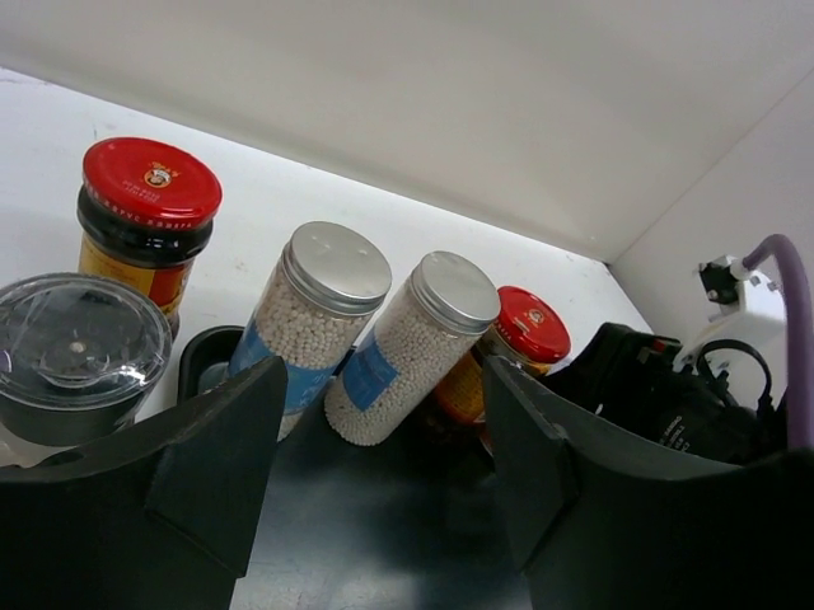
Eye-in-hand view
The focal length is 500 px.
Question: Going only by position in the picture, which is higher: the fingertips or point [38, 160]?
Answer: point [38, 160]

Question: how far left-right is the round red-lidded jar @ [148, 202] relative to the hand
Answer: left by 11.5 centimetres

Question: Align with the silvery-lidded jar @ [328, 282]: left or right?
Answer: left

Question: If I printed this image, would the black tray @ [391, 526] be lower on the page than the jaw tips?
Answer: yes

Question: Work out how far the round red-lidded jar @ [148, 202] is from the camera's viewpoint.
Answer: 23.6 centimetres

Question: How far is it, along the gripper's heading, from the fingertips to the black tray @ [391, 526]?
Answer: 1.9 centimetres

